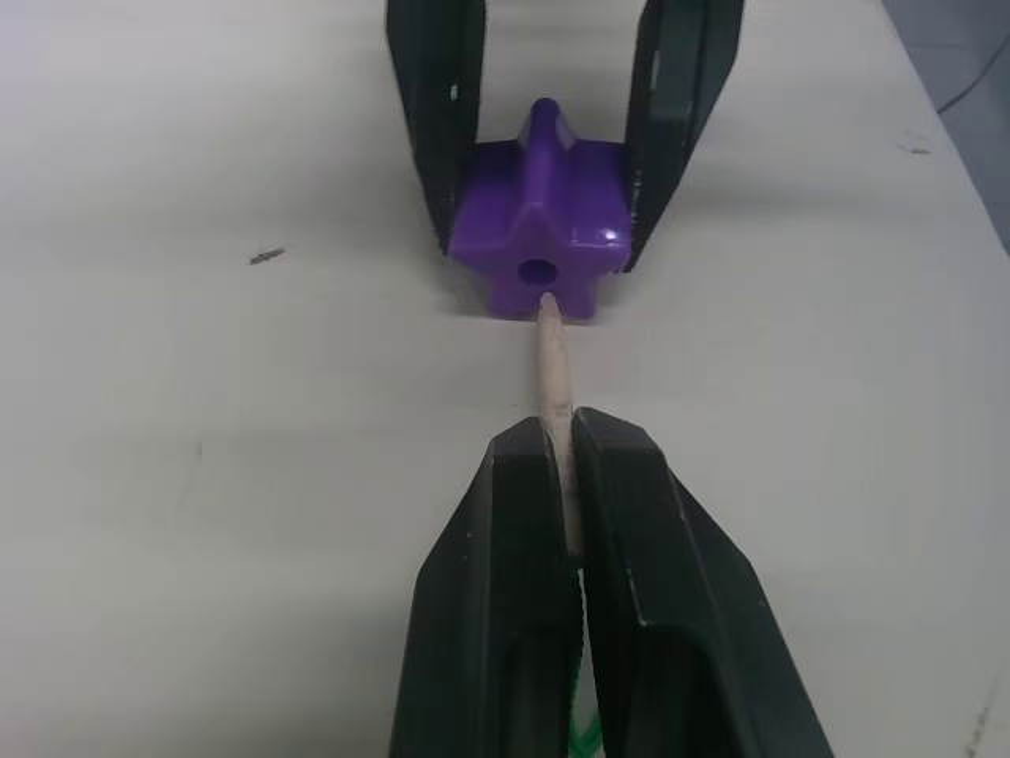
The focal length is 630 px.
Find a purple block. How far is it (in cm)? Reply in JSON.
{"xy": [542, 220], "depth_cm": 10.4}
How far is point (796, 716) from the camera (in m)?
0.053
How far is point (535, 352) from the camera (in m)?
0.122
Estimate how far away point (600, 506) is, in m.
0.069
